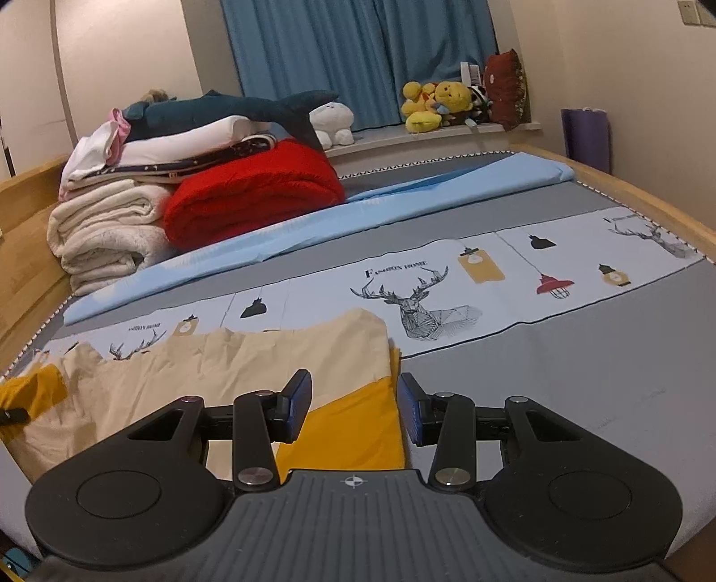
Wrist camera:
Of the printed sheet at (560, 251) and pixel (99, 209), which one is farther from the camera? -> Pixel (99, 209)
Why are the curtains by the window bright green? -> They aren't green; the curtains are blue.
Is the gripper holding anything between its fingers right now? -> No, the black gripper's fingers are open with nothing held between them.
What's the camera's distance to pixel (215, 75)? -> 134.0cm
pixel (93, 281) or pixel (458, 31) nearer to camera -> Pixel (93, 281)
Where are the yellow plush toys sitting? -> On the windowsill
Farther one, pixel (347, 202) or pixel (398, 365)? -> Pixel (347, 202)
